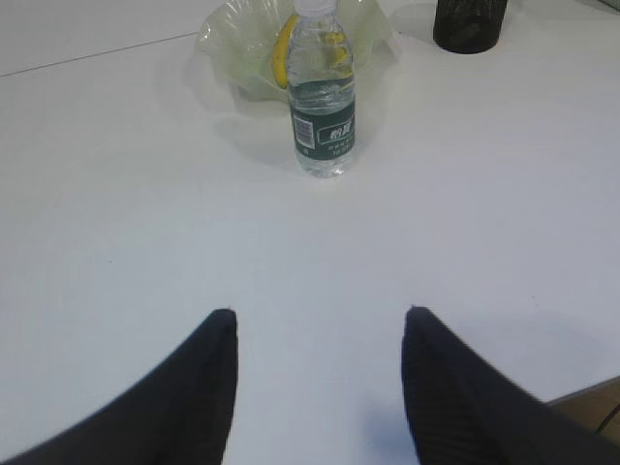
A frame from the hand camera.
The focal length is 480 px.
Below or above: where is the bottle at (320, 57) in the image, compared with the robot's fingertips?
The bottle at (320, 57) appears above the robot's fingertips in the image.
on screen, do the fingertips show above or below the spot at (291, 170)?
In the photo, the fingertips are below the spot at (291, 170).
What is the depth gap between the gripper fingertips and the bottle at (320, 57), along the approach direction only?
29.6 centimeters from the fingertips.
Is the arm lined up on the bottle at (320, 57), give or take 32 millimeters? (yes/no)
No.
